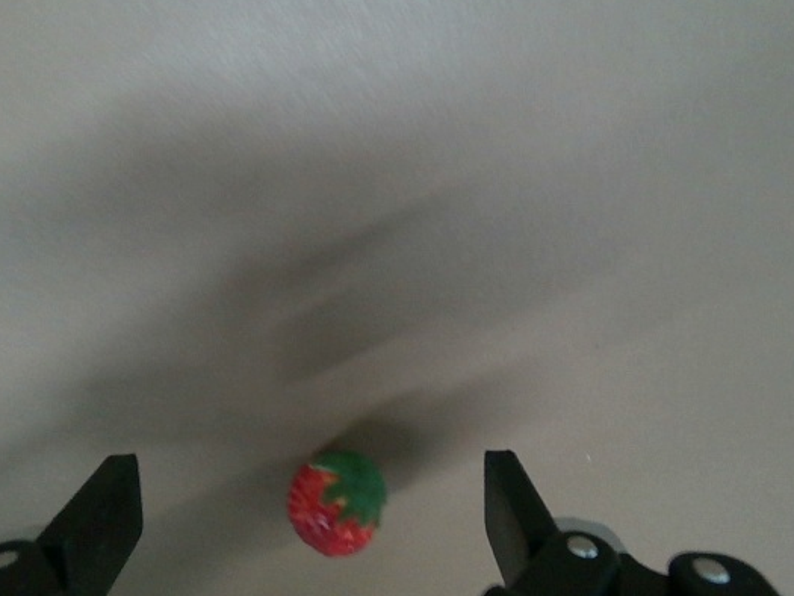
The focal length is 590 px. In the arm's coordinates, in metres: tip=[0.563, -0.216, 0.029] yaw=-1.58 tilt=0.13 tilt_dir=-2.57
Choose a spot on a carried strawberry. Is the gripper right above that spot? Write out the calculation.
Carried strawberry: at (339, 493)
Going straight down, the gripper lands at: (311, 400)
Error right in the picture ≈ 0.008 m
Error up in the picture ≈ -0.025 m
Picture right, in the arm's axes = (cos(yaw), sin(yaw)) = (cos(-1.58), sin(-1.58)) = (-0.009, -1.000)
Picture up, in the arm's axes = (-sin(yaw), cos(yaw)) = (1.000, -0.009)
Move = error right × picture right + error up × picture up = 0.008 × (-0.009, -1.000) + (-0.025) × (1.000, -0.009) = (-0.025, -0.008) m
Target = tip + move = (0.563, -0.216) + (-0.025, -0.008) = (0.538, -0.224) m
Distance to move = √((-0.025)² + (-0.008)²) = 0.026 m
Lined up (within 0.02 m)? 0.026 ≥ 0.02, so no
